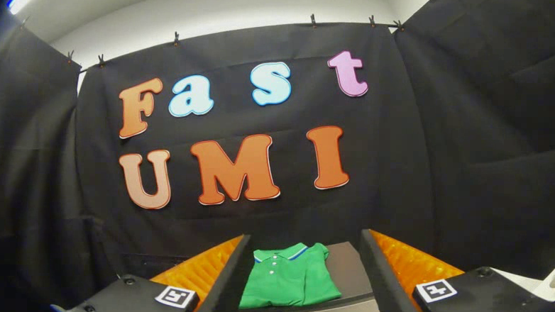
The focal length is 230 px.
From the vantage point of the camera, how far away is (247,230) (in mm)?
1072

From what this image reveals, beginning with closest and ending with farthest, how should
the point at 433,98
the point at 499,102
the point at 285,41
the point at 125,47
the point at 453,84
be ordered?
the point at 499,102, the point at 453,84, the point at 433,98, the point at 285,41, the point at 125,47

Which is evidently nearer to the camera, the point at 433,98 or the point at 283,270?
the point at 283,270

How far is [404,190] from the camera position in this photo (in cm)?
114.9

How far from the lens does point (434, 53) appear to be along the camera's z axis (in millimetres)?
1050

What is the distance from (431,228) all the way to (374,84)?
107.8 cm

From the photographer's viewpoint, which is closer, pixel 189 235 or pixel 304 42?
pixel 189 235

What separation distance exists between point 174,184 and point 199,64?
806mm

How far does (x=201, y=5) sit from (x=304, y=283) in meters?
2.926

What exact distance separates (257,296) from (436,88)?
1395 millimetres

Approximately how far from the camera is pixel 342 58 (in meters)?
1.284

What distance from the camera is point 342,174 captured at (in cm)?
115.0

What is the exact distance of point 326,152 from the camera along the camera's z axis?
1.164 metres

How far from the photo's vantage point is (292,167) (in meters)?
1.134

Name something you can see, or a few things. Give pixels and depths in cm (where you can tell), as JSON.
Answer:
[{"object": "small square black-and-white marker tag", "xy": [175, 296]}, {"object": "folded green polo shirt", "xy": [289, 276], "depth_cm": 40.5}]

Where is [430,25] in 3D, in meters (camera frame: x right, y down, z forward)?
(0.962, -0.964, 1.027)

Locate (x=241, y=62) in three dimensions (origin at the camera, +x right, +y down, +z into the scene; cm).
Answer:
(-22.5, -62.4, 126.1)

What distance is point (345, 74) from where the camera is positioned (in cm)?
126.2
